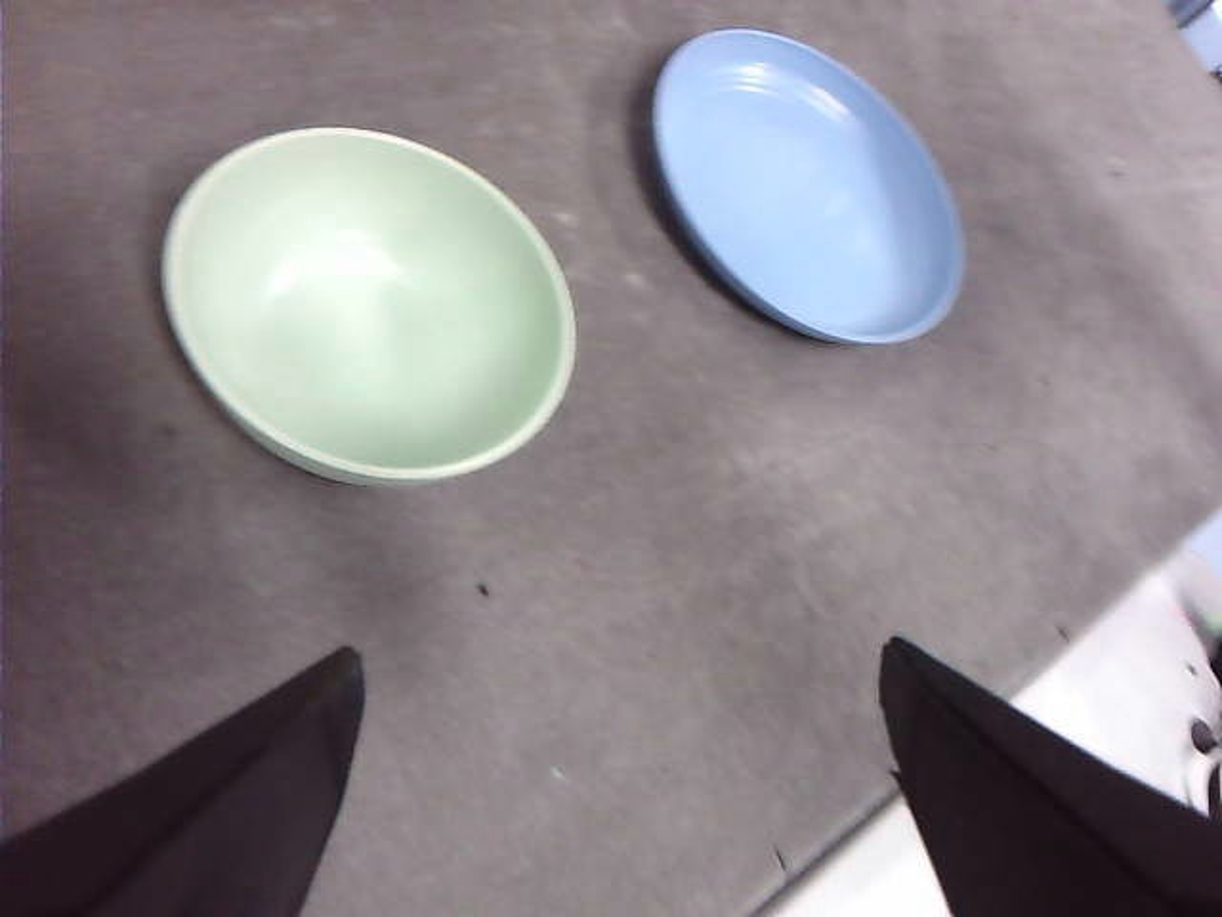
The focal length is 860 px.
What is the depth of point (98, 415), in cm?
30.2
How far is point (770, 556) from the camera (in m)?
0.404
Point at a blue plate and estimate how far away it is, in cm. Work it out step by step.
Pixel: (808, 190)
Edge pixels: (677, 50), (932, 326)
Span in the image = √((932 − 677)² + (326 − 50)²) = 376 px
True span ≈ 20.5 cm
Depth = focal length × true span ÷ span in the image = 860 × 20.5 ÷ 376 = 46.9 cm
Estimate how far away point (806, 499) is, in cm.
42.6
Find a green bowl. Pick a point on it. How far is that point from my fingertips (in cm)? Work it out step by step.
Where the fingertips would meet: pixel (632, 667), depth ≈ 12.3 cm
Green bowl: pixel (371, 306), depth ≈ 35.5 cm
Ahead = object depth − fingertip depth = 35.5 − 12.3 = 23.2 cm
Right of the fingertips ≈ -10.5 cm
Down from the fingertips ≈ -9.2 cm
Straight-line distance = √(ahead² + right² + down²) = √(23.2² + (-10.5)² + (-9.2)²) = 27.1 cm
